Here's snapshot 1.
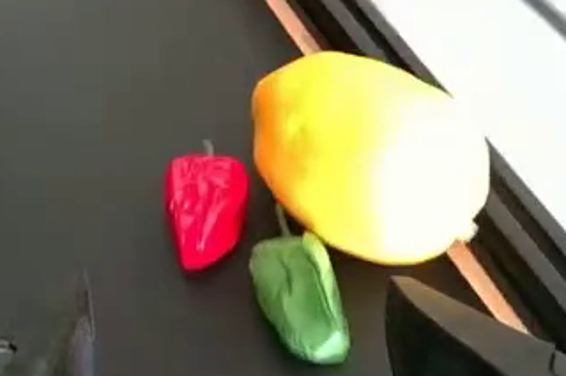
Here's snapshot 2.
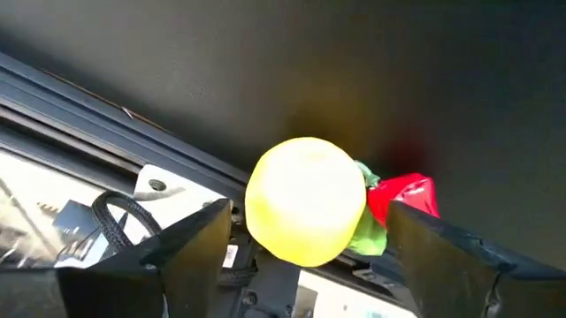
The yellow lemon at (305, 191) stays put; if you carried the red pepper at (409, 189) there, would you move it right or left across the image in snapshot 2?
Left.
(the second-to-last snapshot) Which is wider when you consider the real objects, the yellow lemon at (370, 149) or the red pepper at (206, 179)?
The yellow lemon.
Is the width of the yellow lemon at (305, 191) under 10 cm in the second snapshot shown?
Yes.
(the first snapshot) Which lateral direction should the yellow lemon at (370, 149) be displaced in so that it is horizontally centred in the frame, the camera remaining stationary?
Left.
